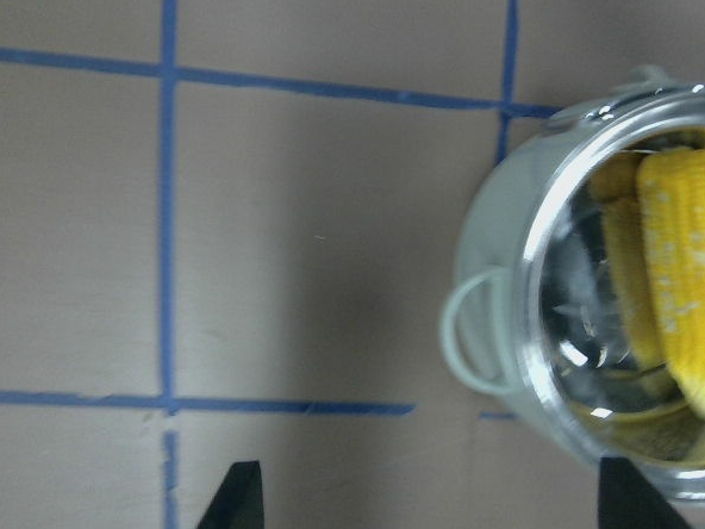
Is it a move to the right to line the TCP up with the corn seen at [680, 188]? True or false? true
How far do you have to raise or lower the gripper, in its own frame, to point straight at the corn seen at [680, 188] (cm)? 8.9 up
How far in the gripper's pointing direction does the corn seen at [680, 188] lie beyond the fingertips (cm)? 19.0
